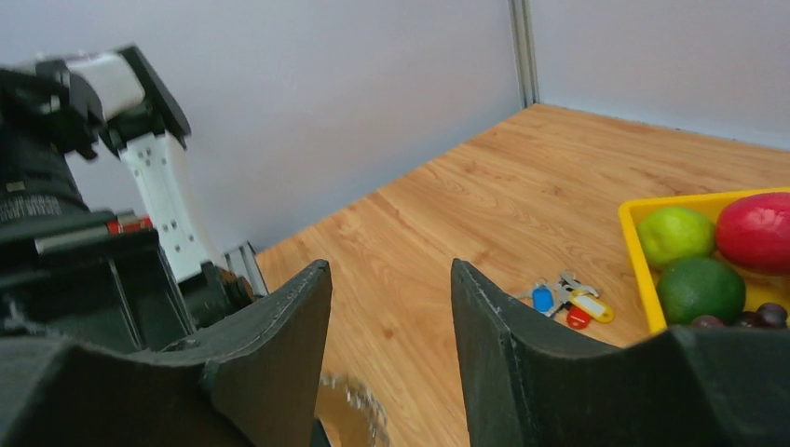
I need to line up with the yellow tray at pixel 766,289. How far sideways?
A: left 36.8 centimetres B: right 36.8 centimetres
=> B
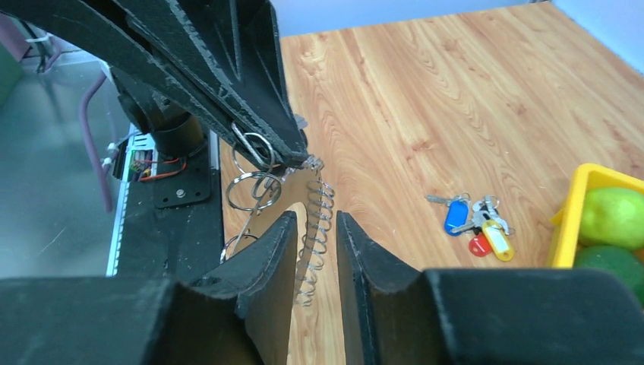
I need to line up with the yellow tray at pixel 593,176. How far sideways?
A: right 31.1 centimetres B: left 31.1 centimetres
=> A
